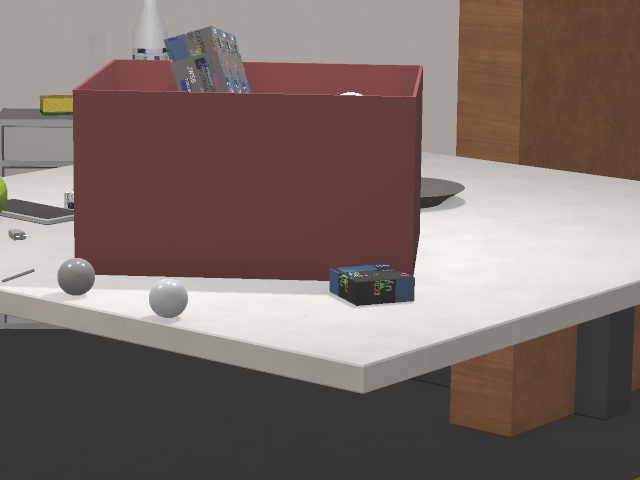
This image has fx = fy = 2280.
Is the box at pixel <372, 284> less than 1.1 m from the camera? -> no
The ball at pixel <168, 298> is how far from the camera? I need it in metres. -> 2.47 m
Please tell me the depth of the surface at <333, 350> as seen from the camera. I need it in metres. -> 2.36 m
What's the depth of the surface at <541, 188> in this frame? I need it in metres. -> 3.31 m
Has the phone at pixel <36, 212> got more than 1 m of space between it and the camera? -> yes
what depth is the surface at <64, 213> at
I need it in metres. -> 3.04 m
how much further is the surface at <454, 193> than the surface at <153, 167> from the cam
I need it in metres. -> 0.47 m
